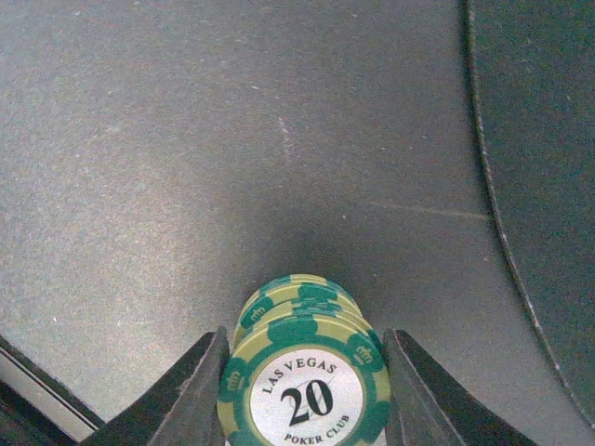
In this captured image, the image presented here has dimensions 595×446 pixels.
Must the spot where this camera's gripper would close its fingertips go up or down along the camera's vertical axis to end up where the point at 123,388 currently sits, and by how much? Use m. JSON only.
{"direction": "down", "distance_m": 0.020}

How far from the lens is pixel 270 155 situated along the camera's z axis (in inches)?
4.16

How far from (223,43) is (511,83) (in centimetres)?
8.2

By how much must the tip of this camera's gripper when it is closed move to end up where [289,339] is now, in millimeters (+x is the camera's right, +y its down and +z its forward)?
(-4, -10, -22)

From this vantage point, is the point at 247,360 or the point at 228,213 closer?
the point at 247,360

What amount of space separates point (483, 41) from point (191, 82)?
0.082 meters

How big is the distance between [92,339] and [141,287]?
0.024 m

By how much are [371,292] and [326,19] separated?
80 millimetres

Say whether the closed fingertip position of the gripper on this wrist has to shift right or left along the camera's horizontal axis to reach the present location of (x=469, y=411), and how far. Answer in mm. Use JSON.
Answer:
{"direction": "right", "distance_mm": 24}

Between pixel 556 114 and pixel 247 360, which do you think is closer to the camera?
pixel 247 360

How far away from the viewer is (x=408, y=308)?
4.45 inches

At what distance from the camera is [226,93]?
0.337 ft

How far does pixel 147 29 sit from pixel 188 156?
36 millimetres

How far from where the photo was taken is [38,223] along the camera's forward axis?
0.108m

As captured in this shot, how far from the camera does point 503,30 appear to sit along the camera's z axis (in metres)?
0.099

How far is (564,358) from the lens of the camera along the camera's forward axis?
0.374ft

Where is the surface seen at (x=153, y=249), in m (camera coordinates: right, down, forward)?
(-0.042, 0.008, 0.109)

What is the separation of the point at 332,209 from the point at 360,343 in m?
0.045

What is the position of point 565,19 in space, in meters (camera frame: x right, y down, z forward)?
(0.075, -0.056, 0.099)

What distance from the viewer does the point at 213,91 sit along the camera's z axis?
4.04 inches

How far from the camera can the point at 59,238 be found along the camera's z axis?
0.356 ft

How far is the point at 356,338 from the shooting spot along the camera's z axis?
0.074 m

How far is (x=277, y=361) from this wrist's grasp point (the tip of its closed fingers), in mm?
23

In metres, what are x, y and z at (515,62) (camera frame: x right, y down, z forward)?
(0.062, -0.045, 0.101)
